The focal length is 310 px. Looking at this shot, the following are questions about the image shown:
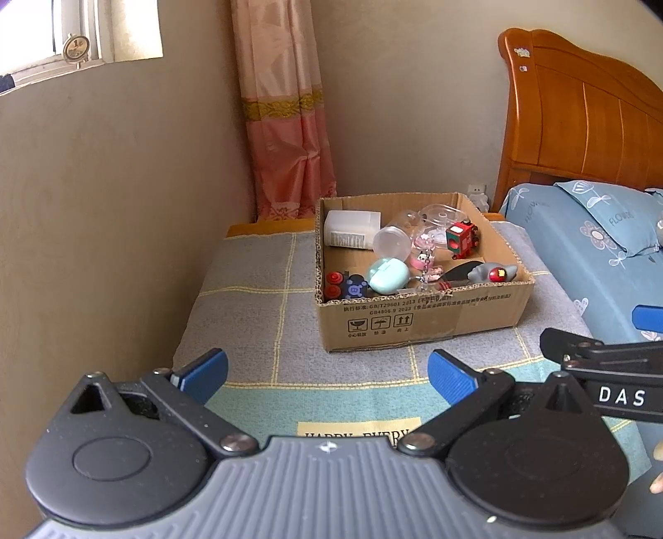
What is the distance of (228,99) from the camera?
2.222 feet

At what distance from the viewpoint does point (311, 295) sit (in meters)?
0.418

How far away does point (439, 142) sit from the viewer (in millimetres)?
1073

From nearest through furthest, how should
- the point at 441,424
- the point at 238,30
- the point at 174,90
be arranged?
the point at 441,424
the point at 174,90
the point at 238,30

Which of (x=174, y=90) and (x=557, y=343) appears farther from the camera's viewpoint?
(x=174, y=90)

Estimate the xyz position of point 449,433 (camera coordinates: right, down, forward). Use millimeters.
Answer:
(29, 36, 62)

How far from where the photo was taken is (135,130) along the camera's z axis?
33.9 cm

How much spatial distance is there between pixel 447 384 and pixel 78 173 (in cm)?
38.6

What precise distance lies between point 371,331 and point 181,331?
344mm

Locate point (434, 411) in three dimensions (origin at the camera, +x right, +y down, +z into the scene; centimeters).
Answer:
(10.6, 13.4, 27.5)

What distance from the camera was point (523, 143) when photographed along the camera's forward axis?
2.810ft

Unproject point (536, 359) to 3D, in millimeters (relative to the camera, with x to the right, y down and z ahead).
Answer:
(252, 99, 302)

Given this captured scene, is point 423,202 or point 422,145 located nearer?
point 423,202

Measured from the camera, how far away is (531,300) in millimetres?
377

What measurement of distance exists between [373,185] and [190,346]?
3.379ft

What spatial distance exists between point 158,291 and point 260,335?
194 mm

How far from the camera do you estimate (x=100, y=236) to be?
293mm

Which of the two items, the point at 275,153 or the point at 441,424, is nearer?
the point at 441,424

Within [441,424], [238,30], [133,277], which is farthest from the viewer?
[238,30]

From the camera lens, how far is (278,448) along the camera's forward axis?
5.6 centimetres

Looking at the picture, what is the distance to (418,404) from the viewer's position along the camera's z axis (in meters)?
0.284

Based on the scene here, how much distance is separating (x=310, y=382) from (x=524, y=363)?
0.826 ft

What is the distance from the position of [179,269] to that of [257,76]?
0.531 meters
